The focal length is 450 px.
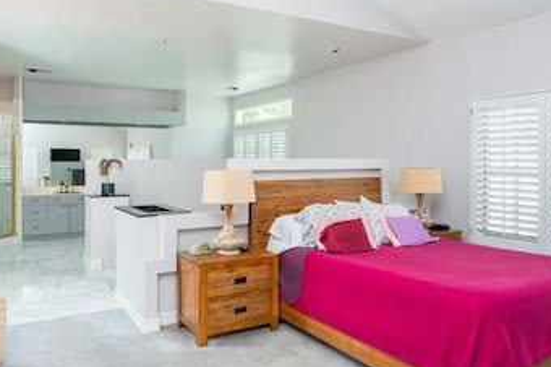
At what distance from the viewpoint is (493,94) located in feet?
15.9

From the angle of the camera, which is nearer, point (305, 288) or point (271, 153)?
point (305, 288)

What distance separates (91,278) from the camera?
16.7 ft

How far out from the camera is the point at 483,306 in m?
2.36

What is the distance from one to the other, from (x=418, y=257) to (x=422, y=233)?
2.42ft

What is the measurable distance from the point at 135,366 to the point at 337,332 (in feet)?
4.57

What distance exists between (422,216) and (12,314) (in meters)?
4.06

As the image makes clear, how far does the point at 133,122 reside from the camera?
8004 mm

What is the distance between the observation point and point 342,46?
18.1 feet

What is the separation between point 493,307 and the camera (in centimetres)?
237

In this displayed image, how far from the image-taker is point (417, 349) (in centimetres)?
259

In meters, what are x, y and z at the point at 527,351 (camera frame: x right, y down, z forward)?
(1.27, 0.85, 2.45)

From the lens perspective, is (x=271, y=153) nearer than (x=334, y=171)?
No

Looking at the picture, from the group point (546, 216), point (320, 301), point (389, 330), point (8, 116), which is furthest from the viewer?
point (8, 116)

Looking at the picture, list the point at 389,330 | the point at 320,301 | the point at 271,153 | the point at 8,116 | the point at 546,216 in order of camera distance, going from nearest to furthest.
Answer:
the point at 389,330 → the point at 320,301 → the point at 546,216 → the point at 8,116 → the point at 271,153

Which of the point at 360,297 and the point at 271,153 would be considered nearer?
the point at 360,297

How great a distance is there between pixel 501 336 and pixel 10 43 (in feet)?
18.0

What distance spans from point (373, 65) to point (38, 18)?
4.16 m

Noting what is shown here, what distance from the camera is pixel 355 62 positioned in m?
6.40

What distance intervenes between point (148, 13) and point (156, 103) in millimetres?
4377

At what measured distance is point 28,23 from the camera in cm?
427

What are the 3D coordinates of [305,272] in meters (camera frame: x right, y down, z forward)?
(0.21, 0.68, 3.52)

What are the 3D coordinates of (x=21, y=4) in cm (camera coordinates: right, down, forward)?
(-225, -158, 374)
